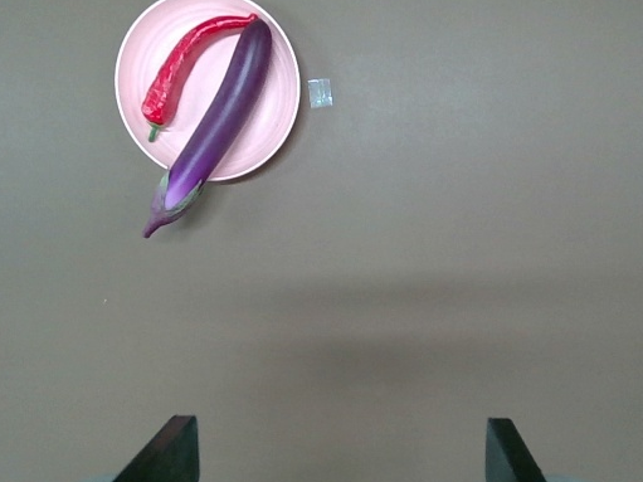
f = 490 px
- the purple eggplant @ (179, 188) horizontal side vs hand: Left
- the purple eggplant @ (179, 188) approach depth from the gripper tips: 336 millimeters
- Wrist image vertical direction from the tool axis for the purple eggplant @ (179, 188): Up
